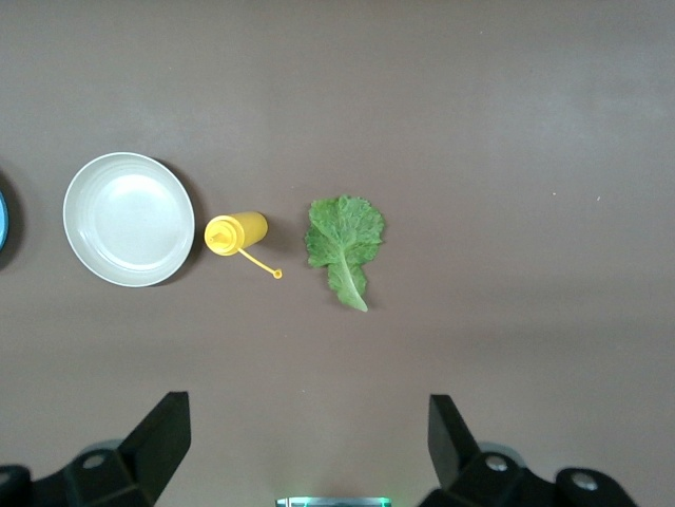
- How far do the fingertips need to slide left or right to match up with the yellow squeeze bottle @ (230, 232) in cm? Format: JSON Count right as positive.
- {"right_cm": -11.3}
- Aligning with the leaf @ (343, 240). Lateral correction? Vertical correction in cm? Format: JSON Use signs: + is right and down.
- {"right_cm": 1.9, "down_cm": -3.1}
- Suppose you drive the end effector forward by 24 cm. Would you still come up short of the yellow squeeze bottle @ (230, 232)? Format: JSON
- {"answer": true}
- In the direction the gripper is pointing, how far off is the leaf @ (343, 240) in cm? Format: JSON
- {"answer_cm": 43.7}
